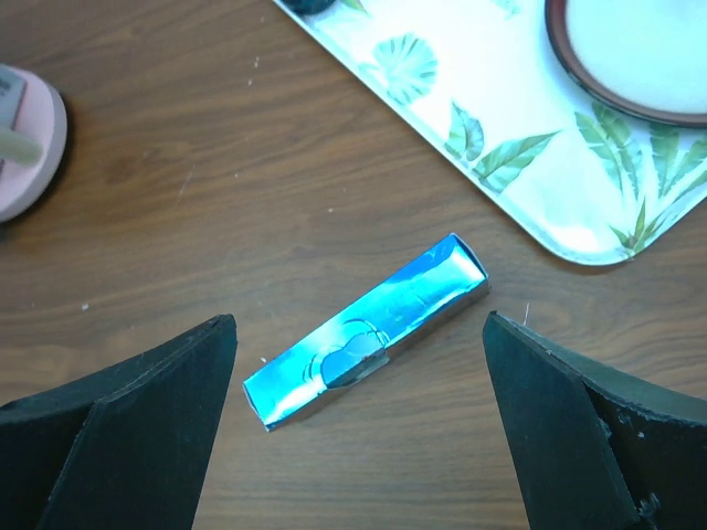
| the surface at (362, 89) distance from the surface at (643, 239) | 254 millimetres |
| depth reading for the surface at (367, 264) | 355 millimetres |
| depth at the surface at (518, 134) | 332 millimetres |
| the surface at (289, 502) distance from lens | 338 millimetres |
